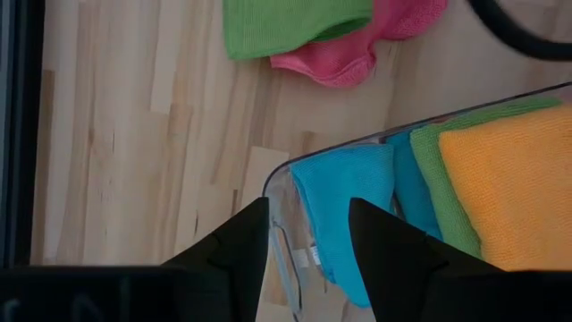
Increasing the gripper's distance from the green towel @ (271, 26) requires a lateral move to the right.
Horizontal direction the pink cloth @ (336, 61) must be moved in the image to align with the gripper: left.
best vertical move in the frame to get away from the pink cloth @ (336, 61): down
